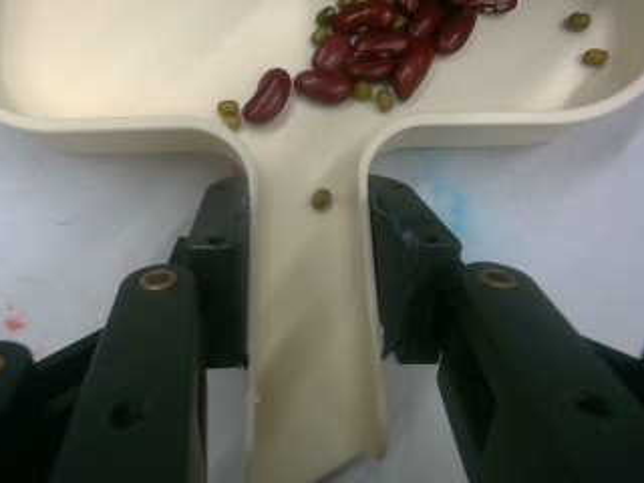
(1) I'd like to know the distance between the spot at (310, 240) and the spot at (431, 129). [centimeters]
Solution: 3.5 centimeters
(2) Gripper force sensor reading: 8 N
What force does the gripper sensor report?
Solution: 8 N
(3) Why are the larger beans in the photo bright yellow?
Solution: The larger beans are actually dark red, not bright yellow.
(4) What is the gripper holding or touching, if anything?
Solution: The narrow channel of a cream-coloured scoop or tray
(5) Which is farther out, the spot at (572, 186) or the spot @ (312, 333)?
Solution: the spot at (572, 186)
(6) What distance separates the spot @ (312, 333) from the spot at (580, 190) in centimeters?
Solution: 8.1 centimeters
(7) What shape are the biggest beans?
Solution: They are kidney-shaped, long and rounded with a slight curve.
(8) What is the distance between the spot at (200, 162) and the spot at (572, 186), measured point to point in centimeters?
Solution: 9.8 centimeters
